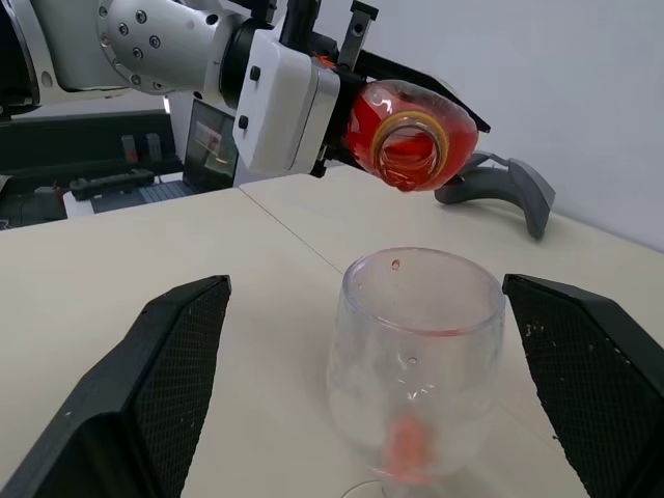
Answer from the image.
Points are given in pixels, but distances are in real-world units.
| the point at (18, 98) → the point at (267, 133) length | 6 inches |
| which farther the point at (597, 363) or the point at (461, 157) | The point at (461, 157) |
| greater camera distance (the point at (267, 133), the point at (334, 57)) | The point at (334, 57) |
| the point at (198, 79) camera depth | 8 inches |
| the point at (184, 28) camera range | 8 inches |
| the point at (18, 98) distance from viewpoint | 9 inches |
